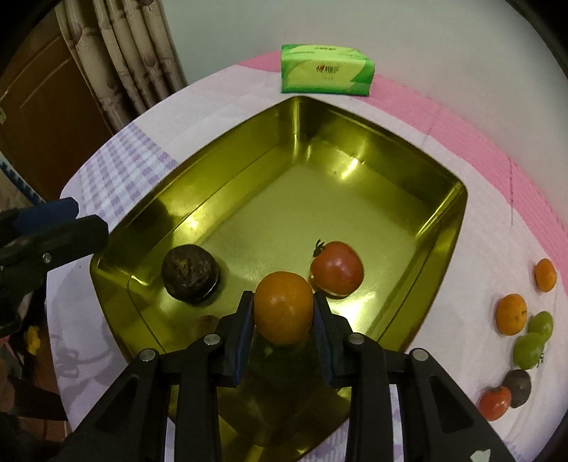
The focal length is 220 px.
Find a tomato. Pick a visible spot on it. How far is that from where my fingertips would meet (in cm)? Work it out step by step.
Where the fingertips would meet: at (284, 301), depth ≈ 12.9 cm
Tomato: at (336, 270), depth ≈ 12.2 cm
Forward = object depth - fingertip depth = 12.2 - 12.9 = -0.7 cm
Right of the fingertips ≈ 2.9 cm
Down from the fingertips ≈ -2.0 cm
Distance = √(forward² + right² + down²) = √((-0.7)² + 2.9² + (-2.0)²) = 3.6 cm
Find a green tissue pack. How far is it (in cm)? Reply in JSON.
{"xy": [310, 68], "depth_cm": 22.4}
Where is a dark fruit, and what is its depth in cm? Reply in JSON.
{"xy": [190, 270], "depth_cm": 12.7}
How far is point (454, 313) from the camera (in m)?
0.12
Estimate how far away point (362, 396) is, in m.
0.05
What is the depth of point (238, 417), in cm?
10.6
